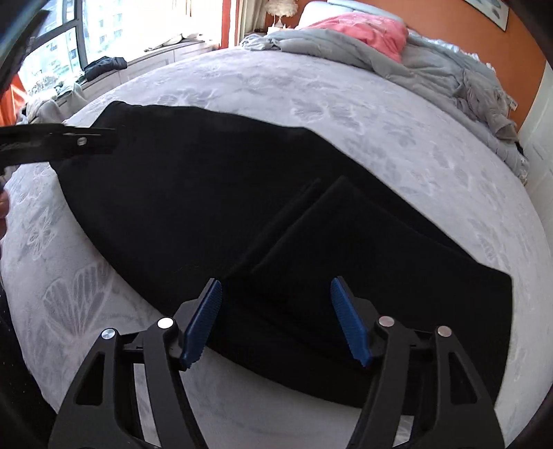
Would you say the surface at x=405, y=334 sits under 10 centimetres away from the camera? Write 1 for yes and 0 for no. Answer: 1
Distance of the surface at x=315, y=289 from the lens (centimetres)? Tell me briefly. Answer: The surface at x=315, y=289 has a depth from the camera of 13 centimetres.
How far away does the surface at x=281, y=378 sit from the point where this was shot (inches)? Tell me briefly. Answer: In camera coordinates, the surface at x=281, y=378 has a depth of 4 inches.
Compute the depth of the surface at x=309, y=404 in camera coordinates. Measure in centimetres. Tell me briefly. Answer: The camera is separated from the surface at x=309, y=404 by 11 centimetres.
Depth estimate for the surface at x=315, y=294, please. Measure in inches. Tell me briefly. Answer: From the lens, the surface at x=315, y=294 is about 5 inches away.
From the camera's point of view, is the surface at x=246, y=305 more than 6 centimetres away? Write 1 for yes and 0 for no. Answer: 1
